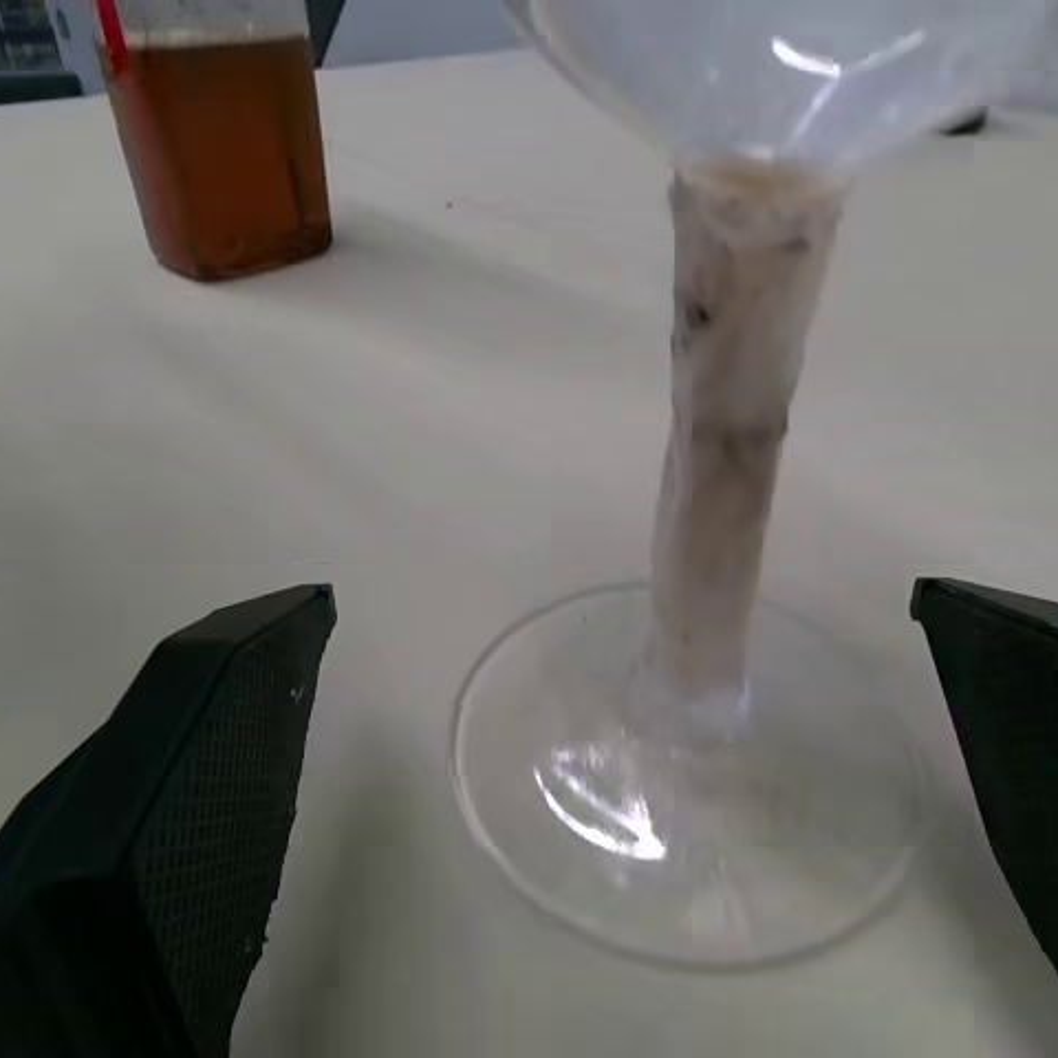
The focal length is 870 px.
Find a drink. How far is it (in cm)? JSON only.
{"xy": [214, 109], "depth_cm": 27.4}
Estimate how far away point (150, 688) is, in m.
0.070
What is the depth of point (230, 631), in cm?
7.9
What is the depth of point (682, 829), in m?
0.117
